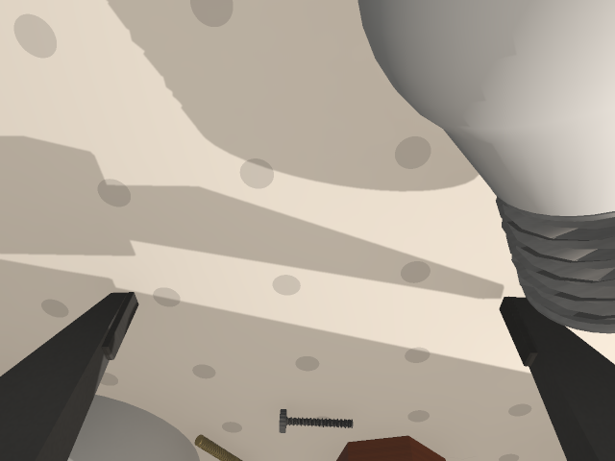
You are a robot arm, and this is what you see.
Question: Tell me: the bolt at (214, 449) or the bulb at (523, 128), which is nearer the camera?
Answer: the bulb

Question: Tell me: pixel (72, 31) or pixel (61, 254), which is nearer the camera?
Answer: pixel (72, 31)

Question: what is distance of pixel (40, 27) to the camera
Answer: approx. 74 millimeters

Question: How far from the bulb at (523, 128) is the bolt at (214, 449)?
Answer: approx. 152 millimeters

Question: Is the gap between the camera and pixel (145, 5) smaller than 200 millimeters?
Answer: yes

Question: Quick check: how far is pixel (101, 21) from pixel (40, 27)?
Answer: approx. 11 millimeters

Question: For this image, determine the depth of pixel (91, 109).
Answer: approx. 83 millimeters

